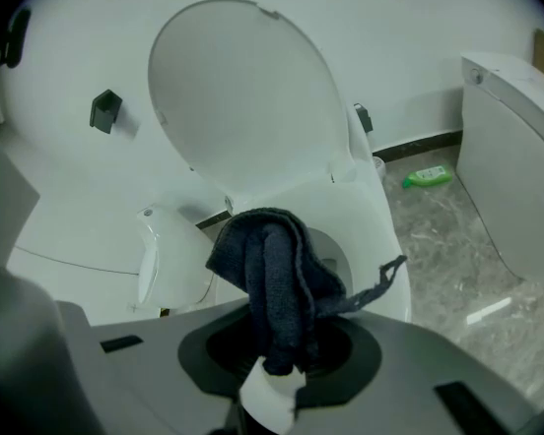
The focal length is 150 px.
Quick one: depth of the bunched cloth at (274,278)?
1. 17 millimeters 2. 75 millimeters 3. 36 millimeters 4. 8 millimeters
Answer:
2. 75 millimeters
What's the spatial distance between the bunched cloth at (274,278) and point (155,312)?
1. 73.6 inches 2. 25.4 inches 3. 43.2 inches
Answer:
1. 73.6 inches
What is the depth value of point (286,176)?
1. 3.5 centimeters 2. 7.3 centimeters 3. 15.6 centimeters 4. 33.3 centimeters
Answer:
4. 33.3 centimeters
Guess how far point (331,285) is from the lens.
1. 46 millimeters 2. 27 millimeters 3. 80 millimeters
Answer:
3. 80 millimeters
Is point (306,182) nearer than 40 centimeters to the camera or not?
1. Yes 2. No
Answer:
1. Yes
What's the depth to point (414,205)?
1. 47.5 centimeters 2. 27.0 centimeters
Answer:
1. 47.5 centimeters
